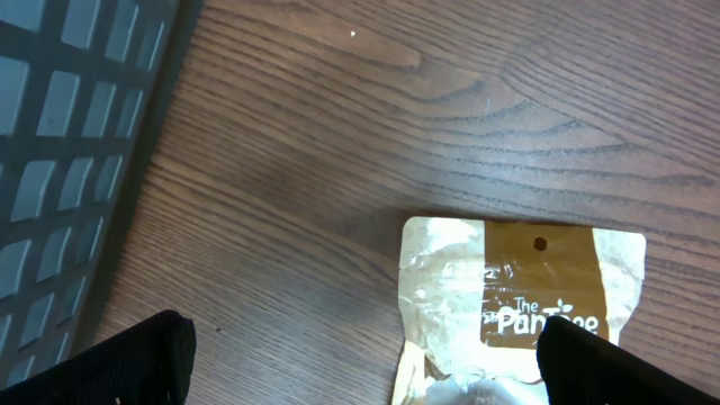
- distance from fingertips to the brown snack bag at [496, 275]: 4.6 inches
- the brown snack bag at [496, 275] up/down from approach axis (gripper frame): 1.7 inches down
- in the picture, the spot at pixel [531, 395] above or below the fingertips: below
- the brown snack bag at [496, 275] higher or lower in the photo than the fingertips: higher
